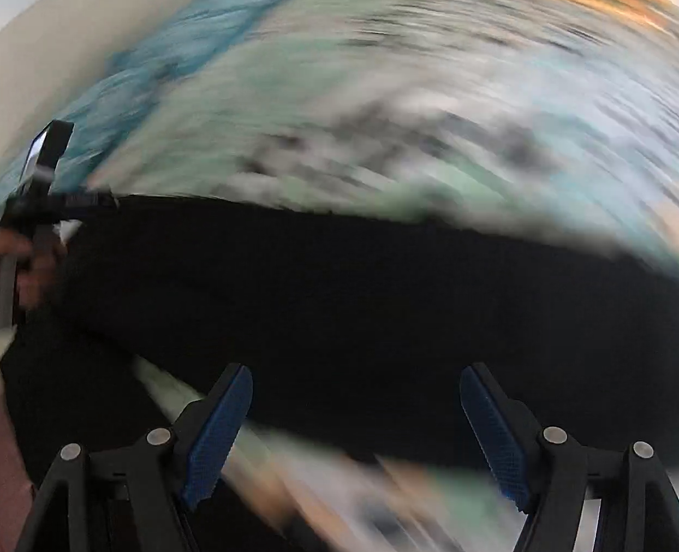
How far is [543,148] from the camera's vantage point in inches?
10.67

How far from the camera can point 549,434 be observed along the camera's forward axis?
68 millimetres

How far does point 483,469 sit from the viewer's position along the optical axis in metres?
0.17

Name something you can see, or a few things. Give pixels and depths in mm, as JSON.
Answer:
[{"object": "pants", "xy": [403, 297], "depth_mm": 243}]

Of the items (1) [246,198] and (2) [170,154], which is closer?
(1) [246,198]

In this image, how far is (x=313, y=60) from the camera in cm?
53.0

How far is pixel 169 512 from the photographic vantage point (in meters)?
0.05

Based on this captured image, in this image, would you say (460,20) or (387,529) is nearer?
(387,529)

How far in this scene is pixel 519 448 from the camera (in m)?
0.07

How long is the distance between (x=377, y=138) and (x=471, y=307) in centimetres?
22.2

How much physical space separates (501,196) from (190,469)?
28.7 centimetres

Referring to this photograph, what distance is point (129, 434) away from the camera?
0.23 m

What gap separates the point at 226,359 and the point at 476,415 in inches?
8.12

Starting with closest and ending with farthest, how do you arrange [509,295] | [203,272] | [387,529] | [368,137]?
[387,529], [509,295], [203,272], [368,137]

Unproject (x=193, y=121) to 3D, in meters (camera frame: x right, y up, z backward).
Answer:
(-0.278, 0.291, -0.549)

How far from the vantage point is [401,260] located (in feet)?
0.86

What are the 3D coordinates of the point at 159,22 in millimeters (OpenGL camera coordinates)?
(-647, 894, -810)

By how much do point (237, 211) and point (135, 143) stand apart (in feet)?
1.60
